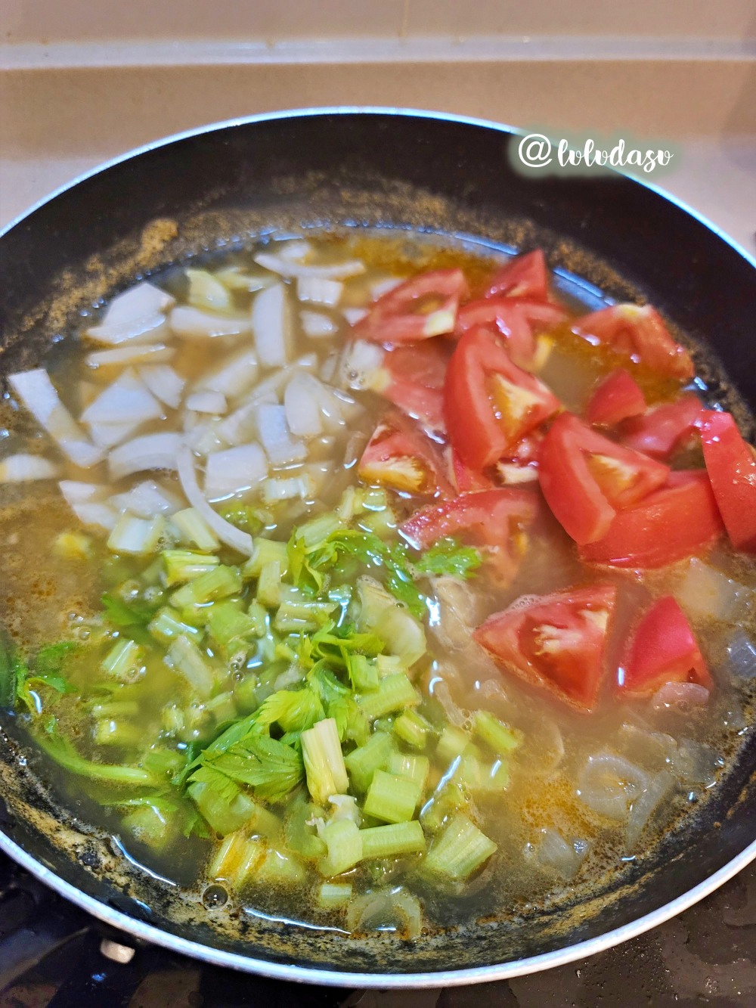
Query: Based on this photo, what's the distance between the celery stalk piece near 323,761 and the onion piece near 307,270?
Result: The distance is about 218 millimeters.
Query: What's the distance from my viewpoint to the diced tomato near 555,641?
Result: Estimated at 287 millimeters.
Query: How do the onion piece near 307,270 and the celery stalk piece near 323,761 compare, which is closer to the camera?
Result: The celery stalk piece is nearer the lens.
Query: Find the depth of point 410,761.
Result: The camera is 269 millimeters from point 410,761.
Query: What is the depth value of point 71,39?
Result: Roughly 369 millimeters from the viewpoint.
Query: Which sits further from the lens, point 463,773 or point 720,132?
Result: It's point 720,132.
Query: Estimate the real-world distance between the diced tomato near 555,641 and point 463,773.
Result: Around 51 millimeters, point to point.
